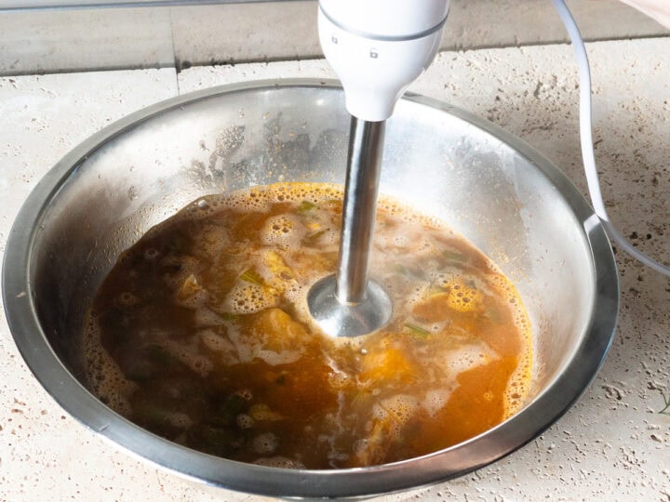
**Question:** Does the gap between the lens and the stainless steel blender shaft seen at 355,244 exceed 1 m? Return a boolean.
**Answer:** false

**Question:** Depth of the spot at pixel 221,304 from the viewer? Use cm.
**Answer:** 90.7

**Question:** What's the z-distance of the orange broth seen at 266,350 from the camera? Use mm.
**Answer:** 873

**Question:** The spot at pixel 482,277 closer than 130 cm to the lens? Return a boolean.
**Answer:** true

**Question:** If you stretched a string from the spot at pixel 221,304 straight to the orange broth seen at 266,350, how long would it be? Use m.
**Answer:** 0.059

